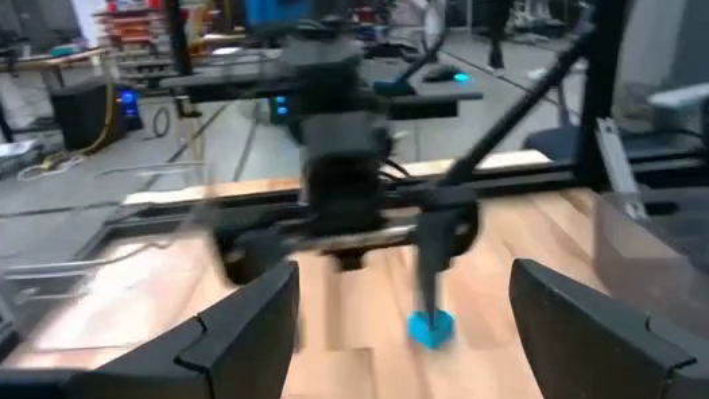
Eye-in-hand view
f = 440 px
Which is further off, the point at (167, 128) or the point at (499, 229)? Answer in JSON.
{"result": "point at (167, 128)"}
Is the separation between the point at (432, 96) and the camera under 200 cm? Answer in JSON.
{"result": true}
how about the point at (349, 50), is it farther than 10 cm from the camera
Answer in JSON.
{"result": true}
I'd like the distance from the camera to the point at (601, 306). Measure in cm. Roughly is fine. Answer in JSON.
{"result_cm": 8}
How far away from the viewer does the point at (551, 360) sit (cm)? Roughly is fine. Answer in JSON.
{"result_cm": 9}
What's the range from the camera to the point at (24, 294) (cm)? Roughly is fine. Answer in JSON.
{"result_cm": 41}
